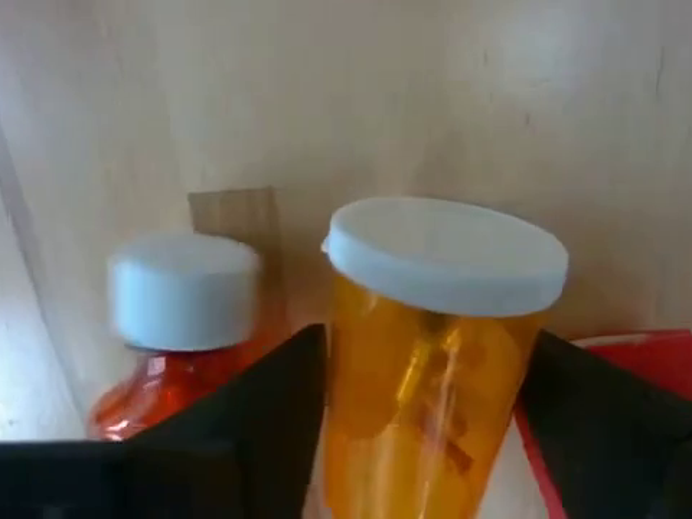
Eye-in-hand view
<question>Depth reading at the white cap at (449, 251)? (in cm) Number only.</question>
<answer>8.7</answer>
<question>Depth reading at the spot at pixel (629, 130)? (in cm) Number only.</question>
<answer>9.6</answer>
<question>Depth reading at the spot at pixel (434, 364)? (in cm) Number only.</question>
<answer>8.5</answer>
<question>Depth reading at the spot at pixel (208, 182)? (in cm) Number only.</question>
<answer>11.4</answer>
